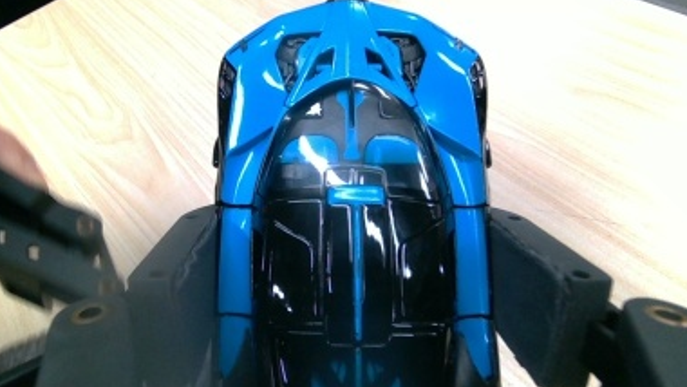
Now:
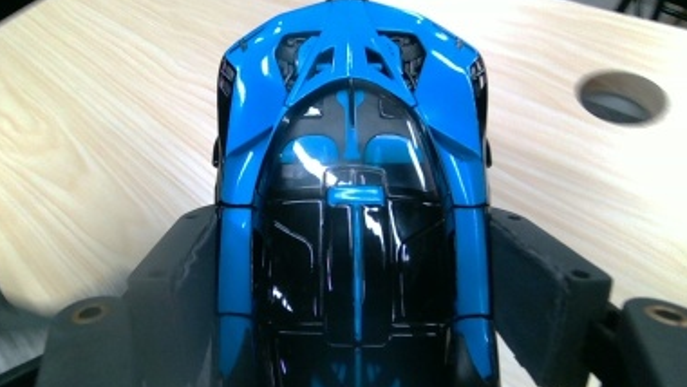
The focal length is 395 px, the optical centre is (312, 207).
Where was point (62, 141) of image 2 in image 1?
[138, 133]
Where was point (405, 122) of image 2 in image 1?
moved
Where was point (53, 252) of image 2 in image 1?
[130, 260]
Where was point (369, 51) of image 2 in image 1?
moved
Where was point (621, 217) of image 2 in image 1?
out of view
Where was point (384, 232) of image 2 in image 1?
moved
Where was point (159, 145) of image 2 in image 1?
hidden
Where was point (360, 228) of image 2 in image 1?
moved
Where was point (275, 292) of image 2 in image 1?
moved
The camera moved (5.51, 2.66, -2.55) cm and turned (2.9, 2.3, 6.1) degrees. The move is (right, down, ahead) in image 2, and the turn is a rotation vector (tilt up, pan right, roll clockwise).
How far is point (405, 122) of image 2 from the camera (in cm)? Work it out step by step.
Same point in image 1: it moved, so can't triangulate
Estimated depth ≈ 8.1 cm
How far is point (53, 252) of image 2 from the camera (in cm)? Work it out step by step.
Same point in image 1: (130, 260)
Lens distortion: small
Corrected for the turn = (130, 260) rotated by (-2.9, -2.3, -6.1) degrees = (117, 302)
Disparity in x = 117 - 53 = 64 px
Pixels from centre = 117 - 312 = -195 px
Depth = (focal length × move right - pixels from centre × move ahead) / disparity = (395 × 5.51 - (-195) × (-2.55)) / 64 = (2176.45 - 497.25) / 64 = 1679.2 / 64 = 26.2 cm
